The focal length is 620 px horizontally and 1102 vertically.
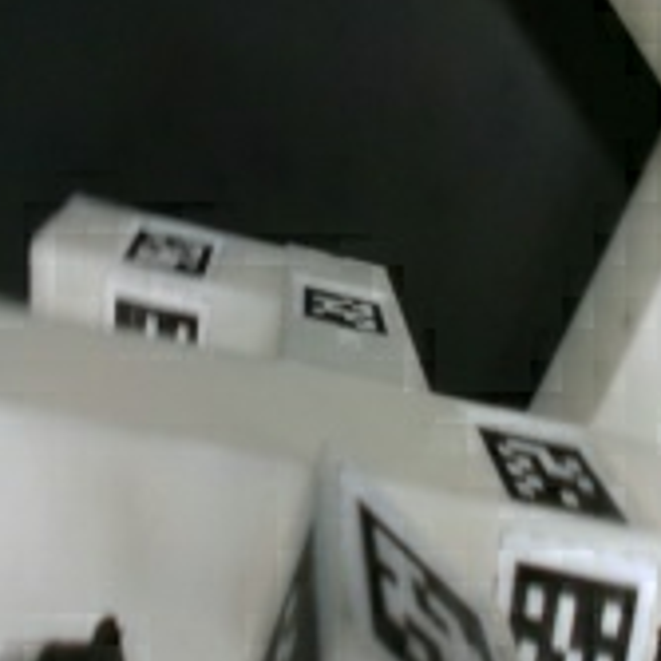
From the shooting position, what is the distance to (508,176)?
186 millimetres

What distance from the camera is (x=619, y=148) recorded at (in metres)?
0.186

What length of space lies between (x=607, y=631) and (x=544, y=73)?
0.113 m

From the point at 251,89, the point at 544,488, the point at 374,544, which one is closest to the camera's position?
the point at 374,544

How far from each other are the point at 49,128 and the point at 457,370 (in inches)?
4.94

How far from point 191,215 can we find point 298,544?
0.113 m

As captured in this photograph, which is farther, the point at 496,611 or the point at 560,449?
the point at 560,449

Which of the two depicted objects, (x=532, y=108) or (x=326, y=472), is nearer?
(x=326, y=472)

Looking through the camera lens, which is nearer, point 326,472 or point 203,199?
point 326,472

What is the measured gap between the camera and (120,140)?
0.180 m

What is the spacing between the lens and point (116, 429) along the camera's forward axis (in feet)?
0.289

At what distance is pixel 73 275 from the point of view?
0.153m

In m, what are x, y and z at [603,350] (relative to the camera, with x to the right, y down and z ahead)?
(0.076, 0.003, 0.172)

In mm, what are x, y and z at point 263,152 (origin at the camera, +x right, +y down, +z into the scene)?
(-20, -29, 183)

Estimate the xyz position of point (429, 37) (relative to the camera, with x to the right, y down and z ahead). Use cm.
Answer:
(2.8, -4.7, 18.0)

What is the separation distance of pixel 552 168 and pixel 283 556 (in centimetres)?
13.0

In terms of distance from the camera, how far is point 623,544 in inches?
3.66

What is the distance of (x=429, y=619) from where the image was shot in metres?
0.071

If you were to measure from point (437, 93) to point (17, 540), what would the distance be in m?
0.132

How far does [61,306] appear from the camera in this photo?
0.154m

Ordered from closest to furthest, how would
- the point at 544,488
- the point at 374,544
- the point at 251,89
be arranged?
the point at 374,544 → the point at 544,488 → the point at 251,89

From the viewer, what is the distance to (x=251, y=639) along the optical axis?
3.62 inches
